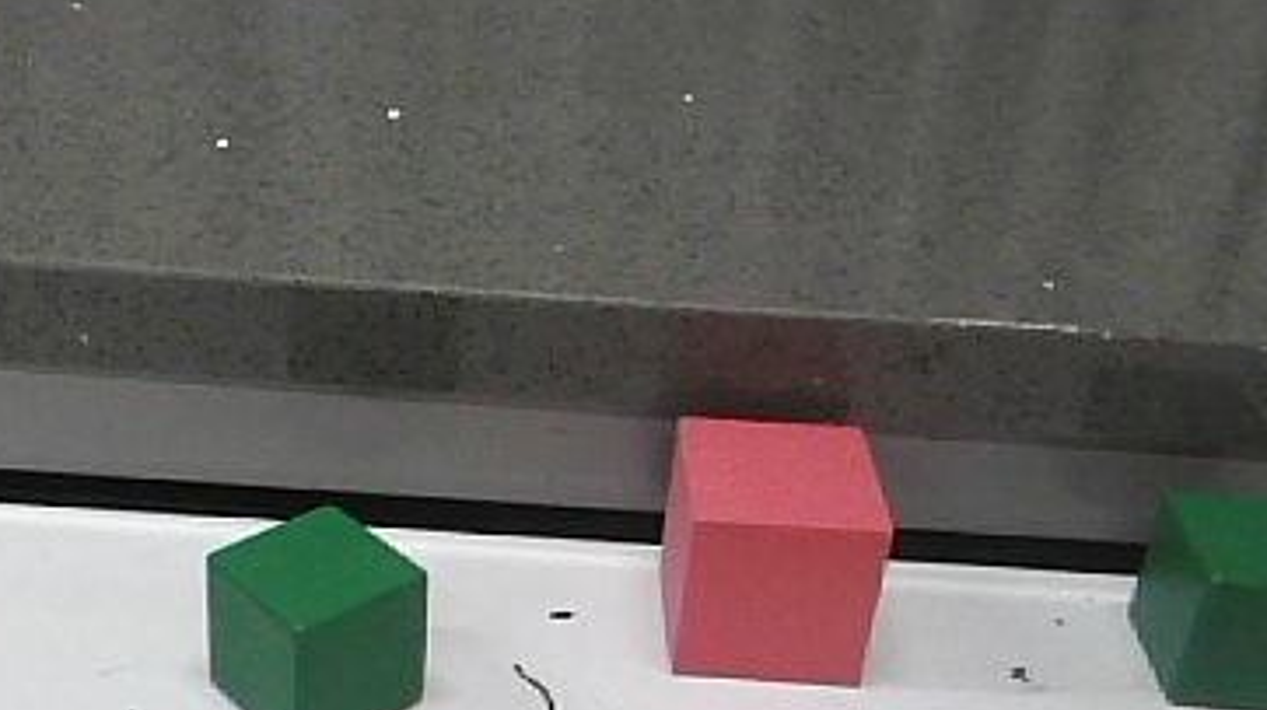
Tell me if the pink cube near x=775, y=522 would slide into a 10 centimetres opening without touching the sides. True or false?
True.
